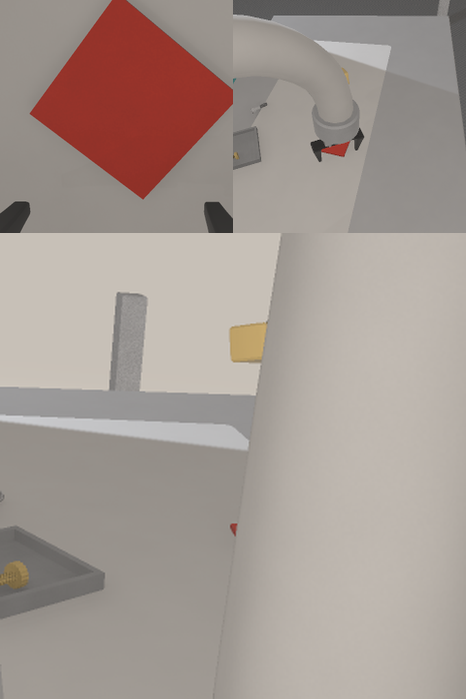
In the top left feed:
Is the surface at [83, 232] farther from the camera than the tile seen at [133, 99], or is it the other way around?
surface at [83, 232]
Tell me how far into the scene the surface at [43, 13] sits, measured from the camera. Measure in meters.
0.115
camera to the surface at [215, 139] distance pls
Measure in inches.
4.6
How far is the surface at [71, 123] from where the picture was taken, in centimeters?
12.2
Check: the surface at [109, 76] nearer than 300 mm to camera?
Yes
